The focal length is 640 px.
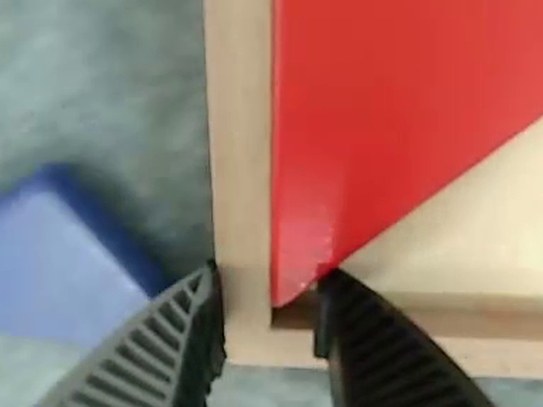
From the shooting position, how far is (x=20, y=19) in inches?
3.90

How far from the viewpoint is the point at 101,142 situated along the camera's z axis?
4.31 inches

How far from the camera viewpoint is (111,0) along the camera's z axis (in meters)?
0.097

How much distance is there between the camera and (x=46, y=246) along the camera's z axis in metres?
0.110

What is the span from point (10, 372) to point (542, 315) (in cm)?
10.9

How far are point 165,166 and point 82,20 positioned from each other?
0.027 m

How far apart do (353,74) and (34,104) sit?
5.2cm

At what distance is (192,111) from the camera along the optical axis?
0.106 meters

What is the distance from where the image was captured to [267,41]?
9.5 centimetres

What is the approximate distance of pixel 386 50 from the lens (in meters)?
0.094

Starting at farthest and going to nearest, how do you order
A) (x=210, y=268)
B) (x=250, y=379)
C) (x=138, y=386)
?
(x=250, y=379) > (x=210, y=268) > (x=138, y=386)

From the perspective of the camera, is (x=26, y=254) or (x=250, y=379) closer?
(x=26, y=254)

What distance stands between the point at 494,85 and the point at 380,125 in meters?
0.018

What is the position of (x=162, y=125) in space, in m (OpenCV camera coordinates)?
(-0.018, -0.013, 0.108)

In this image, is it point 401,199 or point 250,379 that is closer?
point 401,199

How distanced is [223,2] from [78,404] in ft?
0.196

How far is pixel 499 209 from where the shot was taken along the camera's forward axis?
114 millimetres

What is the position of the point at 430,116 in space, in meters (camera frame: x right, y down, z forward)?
(0.025, -0.013, 0.099)

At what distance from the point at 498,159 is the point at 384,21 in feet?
0.112

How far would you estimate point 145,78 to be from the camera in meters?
0.103

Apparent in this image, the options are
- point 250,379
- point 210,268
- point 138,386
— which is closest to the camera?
point 138,386

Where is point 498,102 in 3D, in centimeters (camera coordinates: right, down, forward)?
(3.5, -1.6, 9.8)
